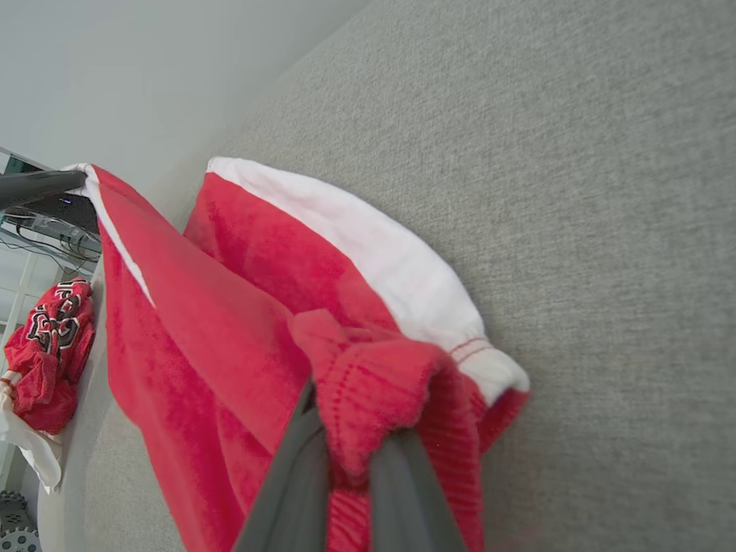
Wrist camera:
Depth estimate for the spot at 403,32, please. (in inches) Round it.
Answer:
Estimated at 9 in.
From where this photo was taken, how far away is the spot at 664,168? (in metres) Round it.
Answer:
Somewhere near 0.11 m.
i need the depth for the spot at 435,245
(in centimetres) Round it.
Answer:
Its depth is about 15 cm.
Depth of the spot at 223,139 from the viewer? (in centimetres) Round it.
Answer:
Depth: 37 cm.
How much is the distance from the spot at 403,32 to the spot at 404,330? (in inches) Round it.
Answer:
Straight line: 7 in.
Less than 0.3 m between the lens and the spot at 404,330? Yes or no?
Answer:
yes
